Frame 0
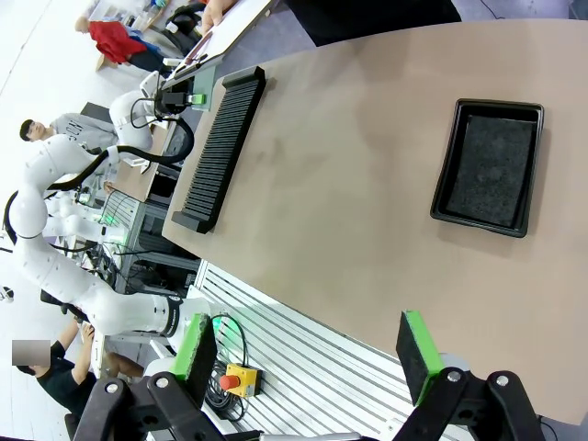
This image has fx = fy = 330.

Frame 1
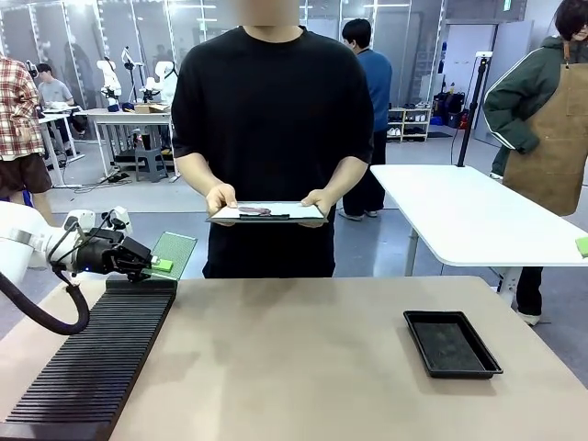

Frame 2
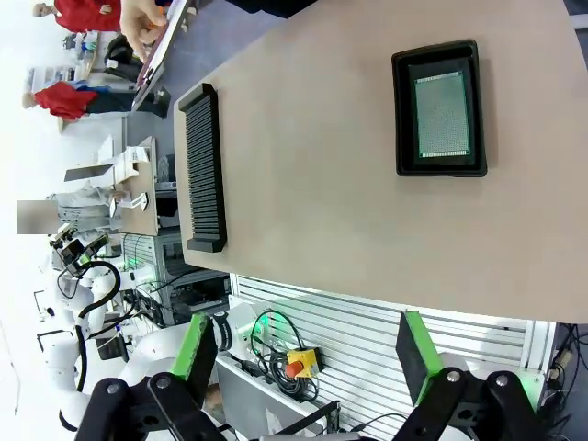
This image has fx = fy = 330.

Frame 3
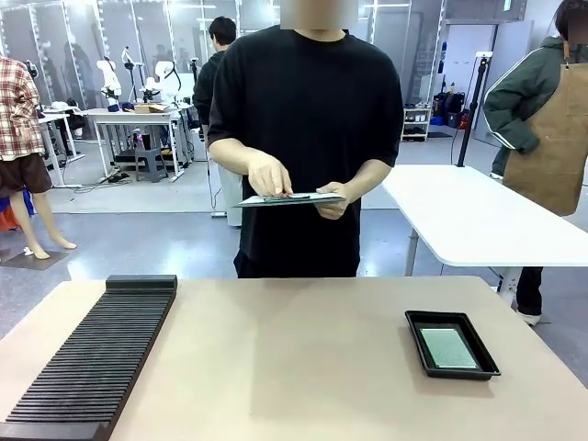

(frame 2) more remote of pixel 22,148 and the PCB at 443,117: pixel 22,148
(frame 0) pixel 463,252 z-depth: 0.41m
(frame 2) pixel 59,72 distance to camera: 3.47m
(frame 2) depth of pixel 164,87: 3.48m
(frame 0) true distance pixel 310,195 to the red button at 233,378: 0.49m
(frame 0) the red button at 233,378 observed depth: 0.76m
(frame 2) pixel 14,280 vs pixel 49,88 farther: pixel 14,280
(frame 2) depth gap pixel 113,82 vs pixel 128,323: 1.08m
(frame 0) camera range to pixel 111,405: 0.08m
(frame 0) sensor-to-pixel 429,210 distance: 0.46m
